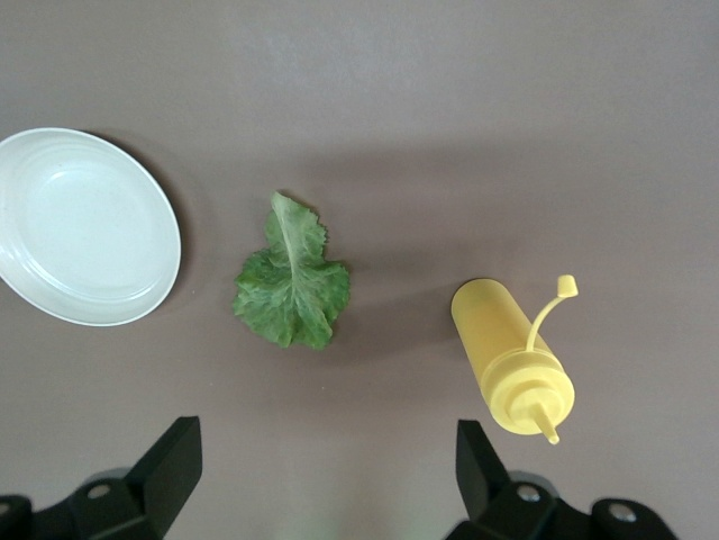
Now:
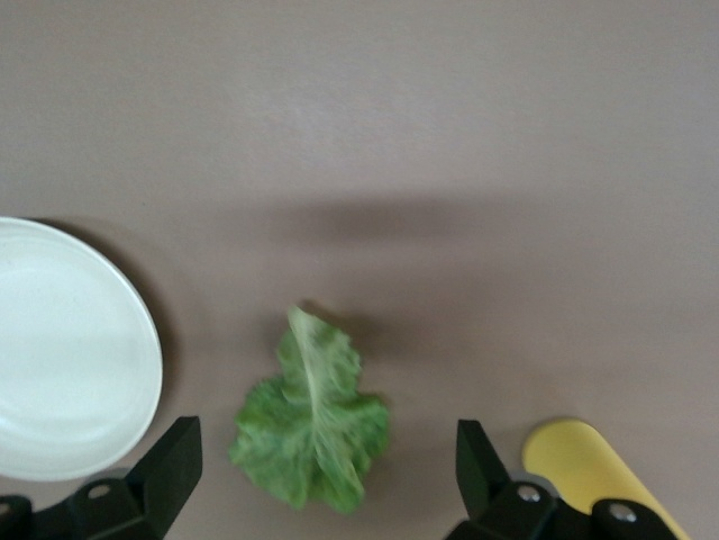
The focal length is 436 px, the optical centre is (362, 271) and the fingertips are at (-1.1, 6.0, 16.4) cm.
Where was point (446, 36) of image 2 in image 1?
out of view
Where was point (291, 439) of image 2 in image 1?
[277, 293]
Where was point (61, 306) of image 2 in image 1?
[102, 199]
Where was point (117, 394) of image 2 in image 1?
[147, 266]
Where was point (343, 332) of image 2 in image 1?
[312, 212]
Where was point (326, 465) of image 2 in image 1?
[303, 313]
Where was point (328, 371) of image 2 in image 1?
[301, 241]
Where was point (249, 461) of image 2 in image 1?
[248, 313]
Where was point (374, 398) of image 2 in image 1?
[337, 263]
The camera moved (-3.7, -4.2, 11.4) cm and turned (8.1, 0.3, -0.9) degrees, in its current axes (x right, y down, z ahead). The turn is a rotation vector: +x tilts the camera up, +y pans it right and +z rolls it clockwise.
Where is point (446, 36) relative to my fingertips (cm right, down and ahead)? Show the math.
Match in image 1: out of view, so can't triangulate
Estimated depth: about 27.7 cm
Right of the camera: about 5.4 cm
Down from the camera: about -15.1 cm
Offset = (right, down, depth) - fingertips = (5.4, -15.1, 27.7) - (-1.1, 6.0, 16.4) = (6.5, -21.1, 11.3) cm
Between the fingers? no
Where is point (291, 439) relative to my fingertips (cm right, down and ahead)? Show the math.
Match in image 1: (277, 293)
Lens distortion: small
Corrected for the turn = (277, 293) rotated by (-8.1, -0.3, 0.9) degrees = (272, 354)
Shift in y = 354 - 439 = -85 px
Pixels from centre = 354 - 271 = 83 px
Depth = (focal length * move down - pixels from centre * move ahead) / shift = (436 * (-4.2) - 83 * 11.4) / (-85) = (-1831.2 - 946.2) / (-85) = -2777.4 / (-85) = 32.7 cm
Right of the camera = (x - centre x) * depth / focal length = (291 - 362) * 32.7 / 436 = -5.3 cm
Down from the camera = (y - centre y) * depth / focal length = (439 - 271) * 32.7 / 436 = 12.6 cm
Offset = (right, down, depth) - fingertips = (-5.3, 12.6, 32.7) - (-1.1, 6.0, 16.4) = (-4.2, 6.6, 16.3) cm
Between the fingers? no
